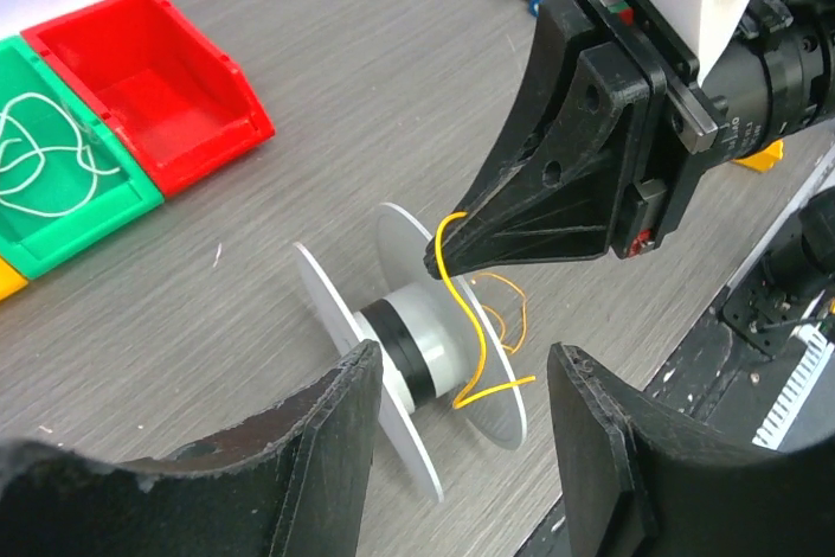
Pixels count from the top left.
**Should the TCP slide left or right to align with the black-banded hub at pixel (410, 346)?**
My answer: left.

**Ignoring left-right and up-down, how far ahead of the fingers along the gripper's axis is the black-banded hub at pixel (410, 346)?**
Looks like 9.7 centimeters.

